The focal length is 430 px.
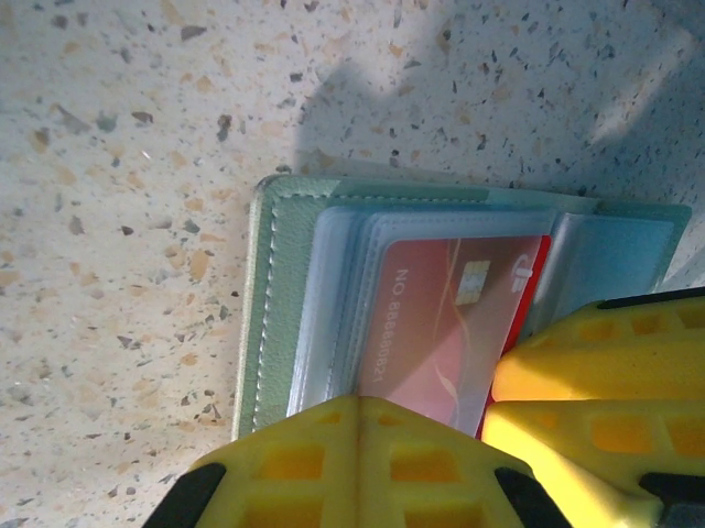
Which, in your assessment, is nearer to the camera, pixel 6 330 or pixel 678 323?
pixel 6 330

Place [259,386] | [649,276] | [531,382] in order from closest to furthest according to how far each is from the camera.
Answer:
[259,386]
[531,382]
[649,276]

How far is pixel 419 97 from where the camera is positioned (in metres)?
0.087

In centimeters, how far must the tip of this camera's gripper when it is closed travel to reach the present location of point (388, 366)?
1.3

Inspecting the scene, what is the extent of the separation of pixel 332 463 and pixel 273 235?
0.039 m

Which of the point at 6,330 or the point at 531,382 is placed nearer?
the point at 6,330

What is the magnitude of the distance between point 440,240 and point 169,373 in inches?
2.35

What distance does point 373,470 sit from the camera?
0.063 metres

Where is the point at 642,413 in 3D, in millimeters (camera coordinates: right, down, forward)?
(58, 30, 85)

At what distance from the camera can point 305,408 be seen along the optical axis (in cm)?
9.1

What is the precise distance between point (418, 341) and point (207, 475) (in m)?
0.051

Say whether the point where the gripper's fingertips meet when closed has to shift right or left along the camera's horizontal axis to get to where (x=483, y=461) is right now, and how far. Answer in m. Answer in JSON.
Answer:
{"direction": "right", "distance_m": 0.019}

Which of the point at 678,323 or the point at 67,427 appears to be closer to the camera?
the point at 67,427

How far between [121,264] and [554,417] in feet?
0.296

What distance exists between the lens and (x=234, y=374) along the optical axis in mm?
90

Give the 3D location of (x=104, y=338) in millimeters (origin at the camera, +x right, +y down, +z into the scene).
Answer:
(-43, 13, 74)

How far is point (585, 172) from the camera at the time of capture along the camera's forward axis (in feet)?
0.401

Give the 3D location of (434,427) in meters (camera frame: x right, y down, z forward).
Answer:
(0.015, 0.029, 0.076)

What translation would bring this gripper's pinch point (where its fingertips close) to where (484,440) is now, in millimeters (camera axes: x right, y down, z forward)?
(32, 10, 13)

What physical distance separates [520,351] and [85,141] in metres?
0.110

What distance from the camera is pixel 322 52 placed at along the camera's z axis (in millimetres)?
74

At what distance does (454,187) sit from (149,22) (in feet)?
0.220

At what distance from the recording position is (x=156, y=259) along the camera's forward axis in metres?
0.073

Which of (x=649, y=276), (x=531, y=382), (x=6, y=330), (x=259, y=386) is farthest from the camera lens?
(x=649, y=276)

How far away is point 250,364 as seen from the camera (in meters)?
0.087

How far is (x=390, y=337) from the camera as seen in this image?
9.1 cm

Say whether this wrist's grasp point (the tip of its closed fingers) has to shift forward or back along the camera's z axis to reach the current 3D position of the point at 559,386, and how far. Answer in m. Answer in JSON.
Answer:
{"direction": "forward", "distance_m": 0.019}
